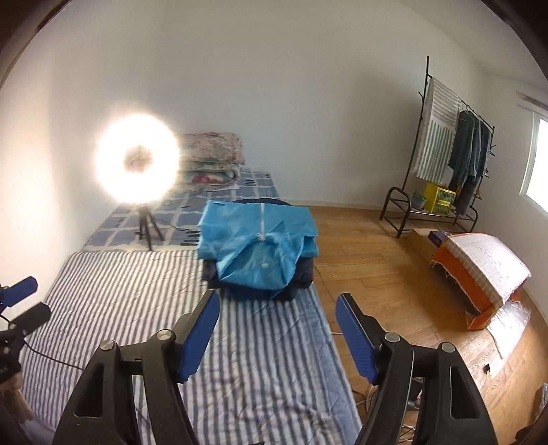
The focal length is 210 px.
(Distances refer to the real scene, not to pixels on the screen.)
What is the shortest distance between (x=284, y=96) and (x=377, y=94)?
0.891m

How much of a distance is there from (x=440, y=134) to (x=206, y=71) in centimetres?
225.7

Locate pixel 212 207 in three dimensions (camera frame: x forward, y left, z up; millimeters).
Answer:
(654, 211, 80)

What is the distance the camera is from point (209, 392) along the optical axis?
1.171ft

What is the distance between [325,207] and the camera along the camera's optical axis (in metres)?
2.069

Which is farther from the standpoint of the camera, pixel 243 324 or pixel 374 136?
pixel 374 136

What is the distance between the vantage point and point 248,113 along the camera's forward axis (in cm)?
150.7

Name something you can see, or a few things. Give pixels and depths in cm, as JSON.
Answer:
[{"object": "striped sheet", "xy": [113, 290], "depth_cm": 58.7}, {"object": "folded blue garment", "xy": [253, 236], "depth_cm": 57.1}]

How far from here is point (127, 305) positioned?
55.4 centimetres

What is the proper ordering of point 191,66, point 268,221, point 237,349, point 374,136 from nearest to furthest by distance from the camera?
1. point 237,349
2. point 268,221
3. point 191,66
4. point 374,136

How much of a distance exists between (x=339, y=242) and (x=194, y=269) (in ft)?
3.822

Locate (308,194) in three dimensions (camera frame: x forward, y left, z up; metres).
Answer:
(2.006, -0.307, 0.363)

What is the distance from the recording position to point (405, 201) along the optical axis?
192.7 cm

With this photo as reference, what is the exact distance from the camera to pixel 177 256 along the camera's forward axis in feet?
2.547

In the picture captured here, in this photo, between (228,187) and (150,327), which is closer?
(150,327)

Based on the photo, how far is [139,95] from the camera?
3.927 ft

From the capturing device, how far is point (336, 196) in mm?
2057

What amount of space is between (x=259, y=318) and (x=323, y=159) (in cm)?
163.9
